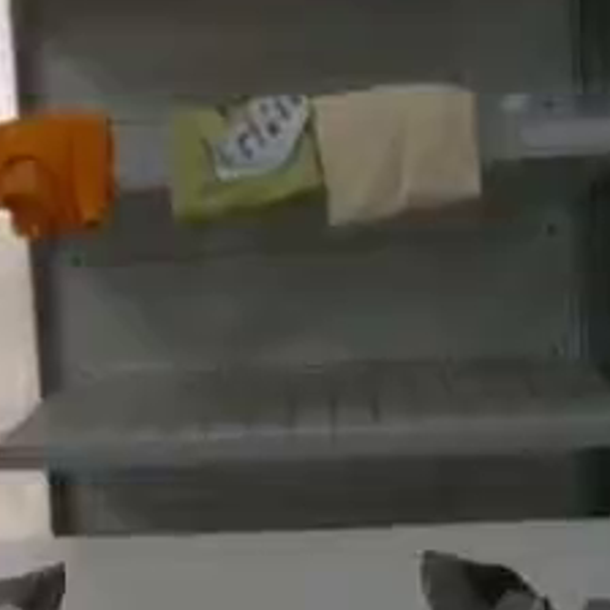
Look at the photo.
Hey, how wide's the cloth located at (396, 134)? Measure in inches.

7.4

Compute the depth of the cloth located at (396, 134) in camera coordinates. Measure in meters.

1.110

